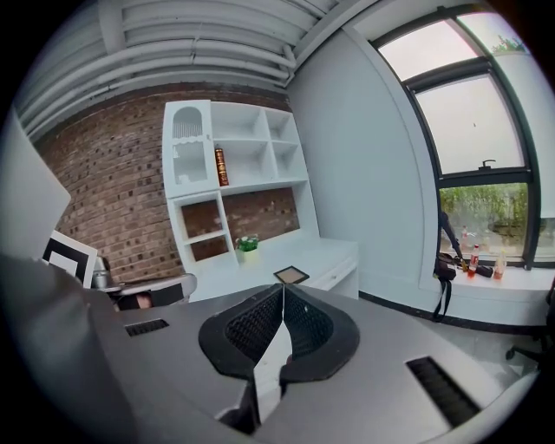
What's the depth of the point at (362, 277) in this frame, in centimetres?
The depth is 108.0 centimetres.
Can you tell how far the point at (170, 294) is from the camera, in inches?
Approximately 3.9 inches.
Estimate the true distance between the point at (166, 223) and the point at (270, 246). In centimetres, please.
About 84.1 centimetres.
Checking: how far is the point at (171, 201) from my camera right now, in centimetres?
The point at (171, 201) sits about 56.2 centimetres away.
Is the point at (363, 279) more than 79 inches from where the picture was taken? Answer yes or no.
no
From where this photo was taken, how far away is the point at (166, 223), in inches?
About 30.0 inches.
